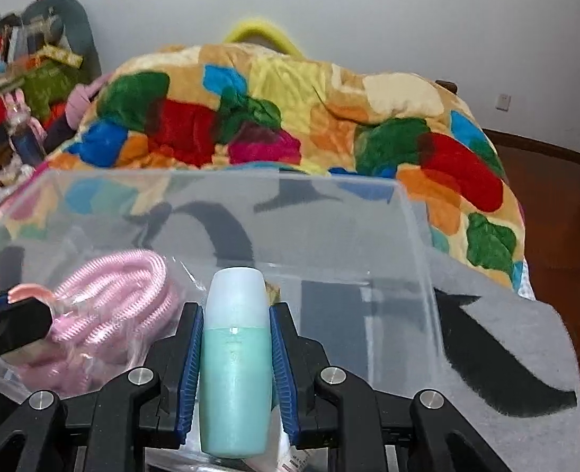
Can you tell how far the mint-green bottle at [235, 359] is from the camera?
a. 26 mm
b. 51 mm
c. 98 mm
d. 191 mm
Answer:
c
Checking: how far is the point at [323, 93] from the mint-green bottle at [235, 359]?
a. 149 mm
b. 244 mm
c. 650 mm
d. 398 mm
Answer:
c
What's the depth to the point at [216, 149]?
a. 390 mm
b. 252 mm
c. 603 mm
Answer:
c
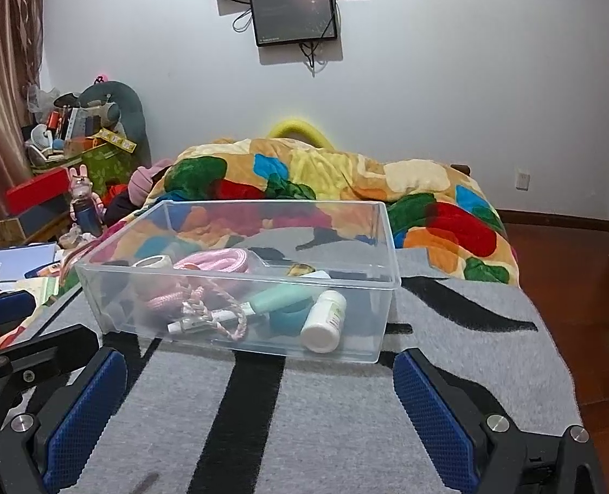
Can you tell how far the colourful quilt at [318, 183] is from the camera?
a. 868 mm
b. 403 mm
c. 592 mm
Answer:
a
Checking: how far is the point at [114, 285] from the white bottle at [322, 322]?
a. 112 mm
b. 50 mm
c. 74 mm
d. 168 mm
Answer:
d
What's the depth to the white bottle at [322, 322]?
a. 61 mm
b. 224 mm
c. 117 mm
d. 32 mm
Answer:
b
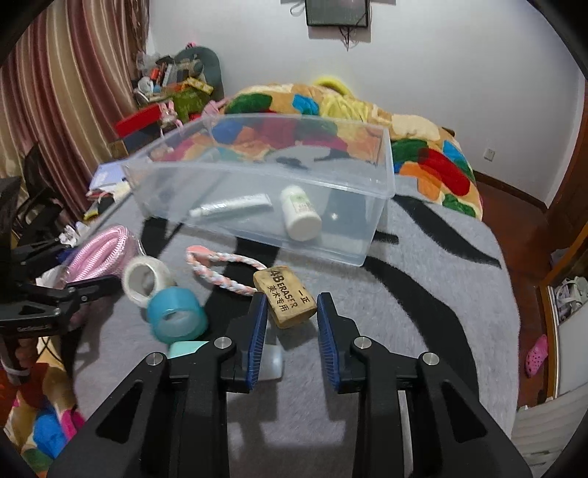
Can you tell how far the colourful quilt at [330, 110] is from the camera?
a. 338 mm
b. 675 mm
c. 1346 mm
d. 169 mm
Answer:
b
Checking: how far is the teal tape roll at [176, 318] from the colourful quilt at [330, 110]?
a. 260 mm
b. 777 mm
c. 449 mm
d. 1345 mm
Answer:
b
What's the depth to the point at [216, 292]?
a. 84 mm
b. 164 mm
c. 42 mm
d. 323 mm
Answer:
b
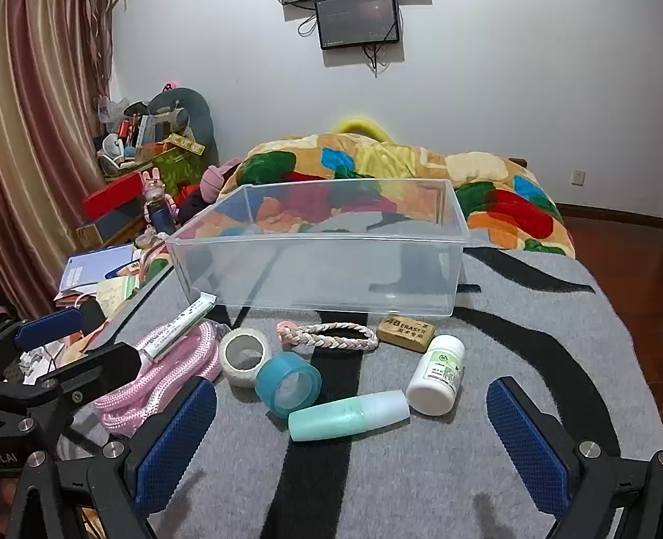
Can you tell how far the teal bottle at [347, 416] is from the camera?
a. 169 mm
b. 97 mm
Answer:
a
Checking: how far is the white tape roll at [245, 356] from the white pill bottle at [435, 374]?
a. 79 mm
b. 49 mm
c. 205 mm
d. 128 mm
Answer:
d
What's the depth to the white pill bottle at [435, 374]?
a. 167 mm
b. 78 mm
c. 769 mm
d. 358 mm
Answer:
a
